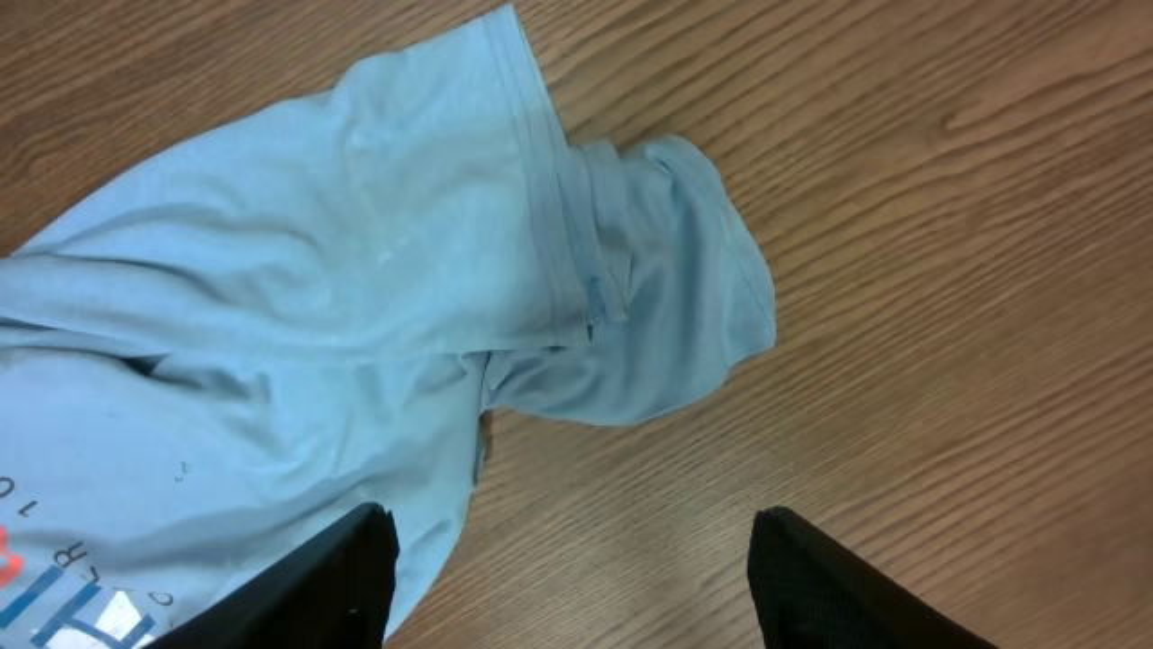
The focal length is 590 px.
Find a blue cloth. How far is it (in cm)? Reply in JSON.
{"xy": [373, 269], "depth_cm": 29.3}
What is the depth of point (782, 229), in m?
0.297
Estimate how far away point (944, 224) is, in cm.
29.9
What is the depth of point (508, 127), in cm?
28.2
